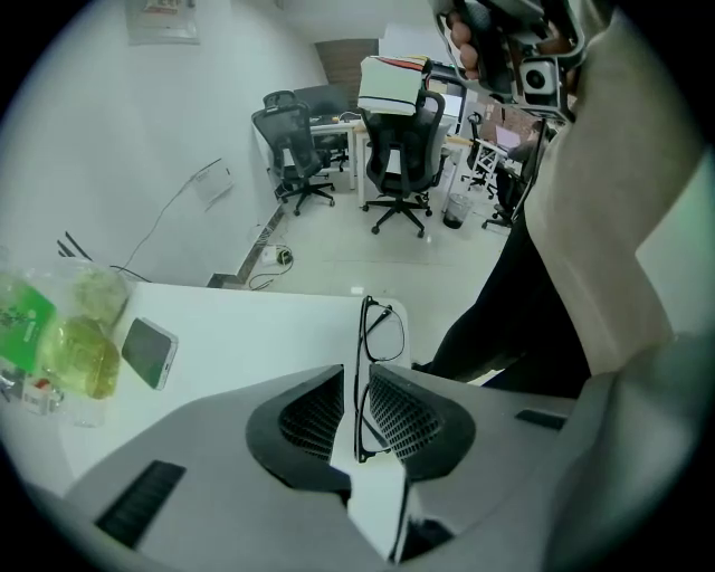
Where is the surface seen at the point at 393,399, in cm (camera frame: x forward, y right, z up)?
(8.2, 2.0, -6.5)

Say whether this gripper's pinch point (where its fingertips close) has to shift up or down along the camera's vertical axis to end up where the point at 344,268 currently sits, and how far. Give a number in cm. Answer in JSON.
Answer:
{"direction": "up", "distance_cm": 16.5}

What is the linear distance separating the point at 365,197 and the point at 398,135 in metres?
0.894

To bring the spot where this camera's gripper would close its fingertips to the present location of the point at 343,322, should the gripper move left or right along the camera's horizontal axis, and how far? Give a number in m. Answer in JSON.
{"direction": "left", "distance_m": 0.023}

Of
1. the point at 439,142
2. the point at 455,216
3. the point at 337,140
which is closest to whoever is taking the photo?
the point at 439,142

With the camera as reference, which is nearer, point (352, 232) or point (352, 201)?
point (352, 232)

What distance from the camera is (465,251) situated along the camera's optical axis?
1318mm

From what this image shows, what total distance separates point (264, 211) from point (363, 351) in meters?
1.649

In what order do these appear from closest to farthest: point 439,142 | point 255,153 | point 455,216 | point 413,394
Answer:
point 413,394
point 439,142
point 255,153
point 455,216

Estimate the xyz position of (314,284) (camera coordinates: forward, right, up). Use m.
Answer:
(1.163, -0.303, -0.004)

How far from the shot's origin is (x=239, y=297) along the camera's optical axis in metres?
0.188

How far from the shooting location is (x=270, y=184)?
1403 millimetres

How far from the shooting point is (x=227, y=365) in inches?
5.54

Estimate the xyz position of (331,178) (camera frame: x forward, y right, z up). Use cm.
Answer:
(217.5, -37.8, 151.5)

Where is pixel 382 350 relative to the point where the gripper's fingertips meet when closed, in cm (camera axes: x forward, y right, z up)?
(4.3, 1.6, -1.0)

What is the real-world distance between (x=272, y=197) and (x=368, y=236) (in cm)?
103.2

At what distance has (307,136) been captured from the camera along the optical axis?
114.1 centimetres

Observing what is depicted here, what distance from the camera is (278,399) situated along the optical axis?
0.208 ft

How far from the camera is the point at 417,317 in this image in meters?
1.004

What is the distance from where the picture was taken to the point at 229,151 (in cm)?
80.7

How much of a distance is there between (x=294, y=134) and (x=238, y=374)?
1739mm

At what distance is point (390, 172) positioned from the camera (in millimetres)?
1028

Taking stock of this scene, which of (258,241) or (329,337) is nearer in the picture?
(329,337)

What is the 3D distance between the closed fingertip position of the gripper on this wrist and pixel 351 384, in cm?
4.6

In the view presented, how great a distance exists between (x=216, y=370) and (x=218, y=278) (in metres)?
1.304

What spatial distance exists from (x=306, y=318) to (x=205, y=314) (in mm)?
145

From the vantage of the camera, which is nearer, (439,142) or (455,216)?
(439,142)
